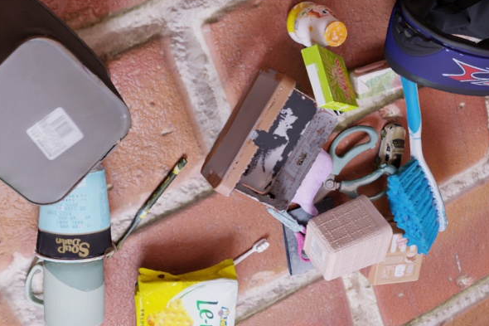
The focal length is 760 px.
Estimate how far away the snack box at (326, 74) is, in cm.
110.8
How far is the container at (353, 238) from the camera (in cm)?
121.6
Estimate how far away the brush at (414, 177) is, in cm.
121.7
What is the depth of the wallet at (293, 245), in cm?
127.5
